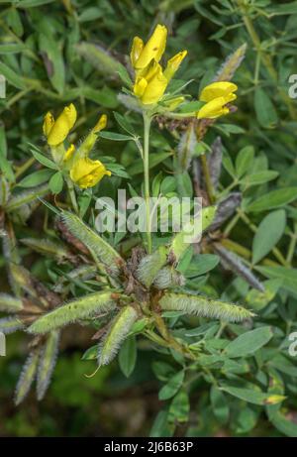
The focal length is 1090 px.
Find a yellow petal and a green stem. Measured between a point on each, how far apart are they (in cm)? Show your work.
Yellow petal: at (152, 48), depth ≈ 34.2 cm
Green stem: at (147, 175), depth ≈ 34.8 cm
Gap across the image ≈ 4.0 cm
Depth gap = 34.8 − 34.2 = 0.6 cm
Distance = √(gap across the image² + depth gap²) = √(4.0² + 0.6²) = 4.0 cm
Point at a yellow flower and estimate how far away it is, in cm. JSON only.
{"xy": [151, 66], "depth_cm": 33.5}
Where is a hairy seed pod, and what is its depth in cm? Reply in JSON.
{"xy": [204, 307], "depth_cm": 35.0}
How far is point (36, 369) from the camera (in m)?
0.415
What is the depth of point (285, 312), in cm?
45.9
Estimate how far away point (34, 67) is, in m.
0.480
